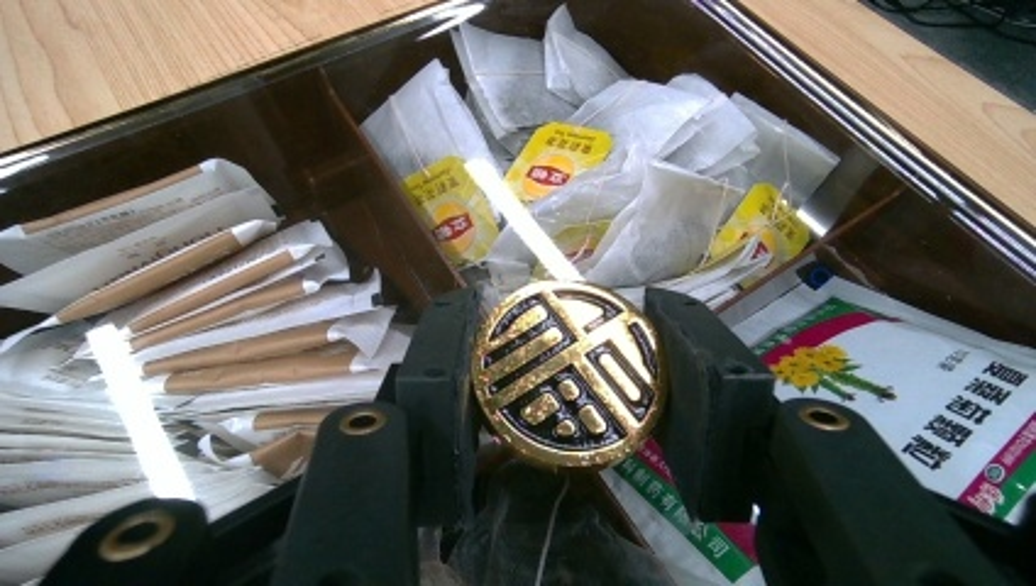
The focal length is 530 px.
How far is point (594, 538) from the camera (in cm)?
10.2
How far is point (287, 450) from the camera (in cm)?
10.9
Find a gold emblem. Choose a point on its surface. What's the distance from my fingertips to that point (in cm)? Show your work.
Where the fingertips would meet: at (559, 323), depth ≈ 11.2 cm
Gold emblem: at (565, 369), depth ≈ 8.6 cm
Forward = object depth - fingertip depth = 8.6 - 11.2 = -2.6 cm
Right of the fingertips ≈ -0.1 cm
Down from the fingertips ≈ 0.6 cm
Straight-line distance = sqrt(forward^2 + right^2 + down^2) = sqrt((-2.6)^2 + (-0.1)^2 + 0.6^2) = 2.7 cm
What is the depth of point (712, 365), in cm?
7.3
